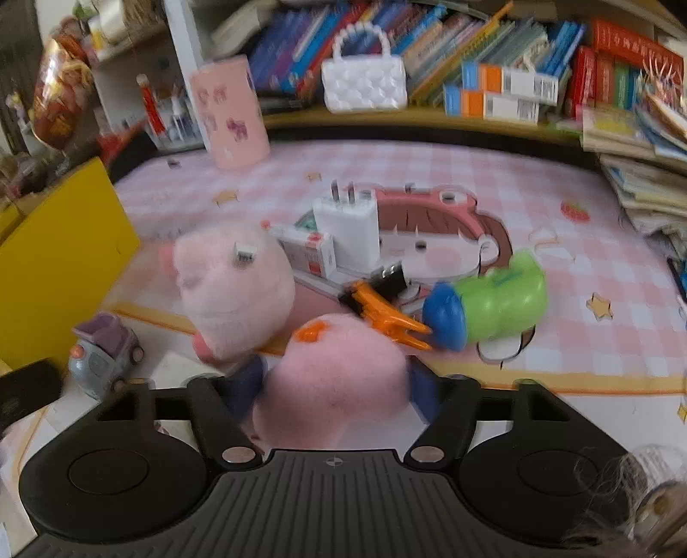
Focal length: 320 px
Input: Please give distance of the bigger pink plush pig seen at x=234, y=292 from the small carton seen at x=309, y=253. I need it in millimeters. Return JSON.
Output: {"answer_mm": 84}
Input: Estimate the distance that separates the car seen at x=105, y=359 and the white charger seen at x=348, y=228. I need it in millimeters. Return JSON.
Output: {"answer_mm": 194}
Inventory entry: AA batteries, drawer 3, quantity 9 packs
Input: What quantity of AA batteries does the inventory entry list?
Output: The entry lists 9 packs of AA batteries.
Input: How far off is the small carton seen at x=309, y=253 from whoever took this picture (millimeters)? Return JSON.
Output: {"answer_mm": 234}
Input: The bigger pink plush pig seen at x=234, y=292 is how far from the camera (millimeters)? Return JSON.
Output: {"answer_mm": 162}
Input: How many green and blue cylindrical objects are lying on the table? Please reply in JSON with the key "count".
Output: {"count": 1}
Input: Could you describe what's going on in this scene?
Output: A black gripper is reaching over a desk with a pink checked, cartoon-patterned cover. Pink plush toys, a white plug-in charger, a small toy vehicle and other little items are gathered in front of it. Behind them are a pink cup and a shelf packed with colorful books.
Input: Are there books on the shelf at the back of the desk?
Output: Yes, there are.
